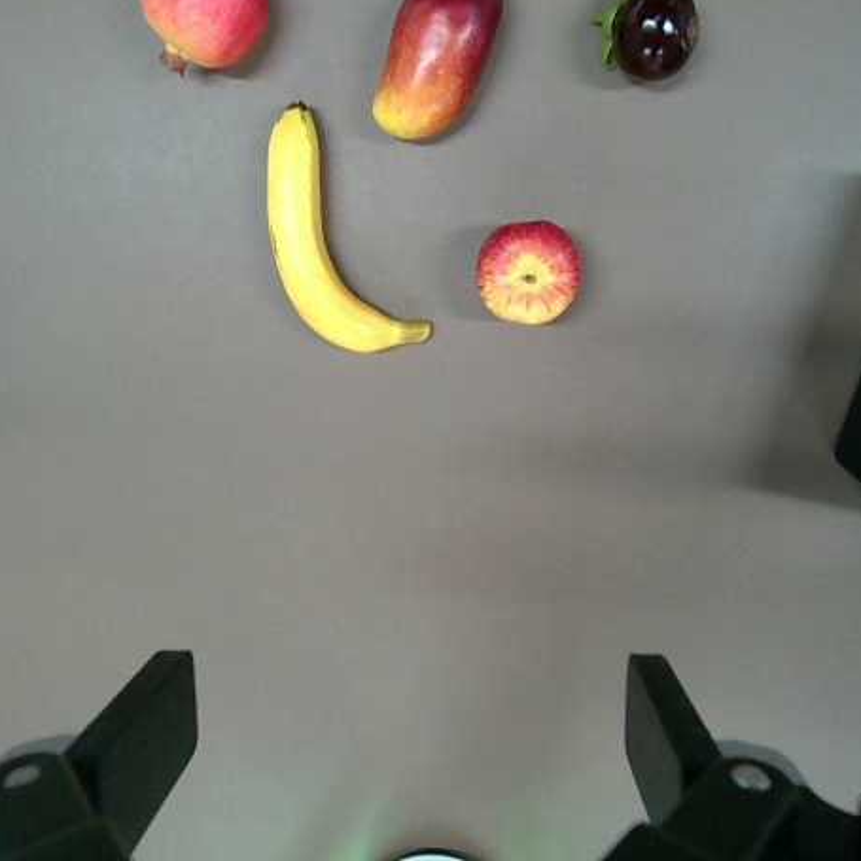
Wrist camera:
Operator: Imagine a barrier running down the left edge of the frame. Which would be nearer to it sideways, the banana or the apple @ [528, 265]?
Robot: The banana
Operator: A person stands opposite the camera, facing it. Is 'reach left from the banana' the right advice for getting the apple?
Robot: Yes
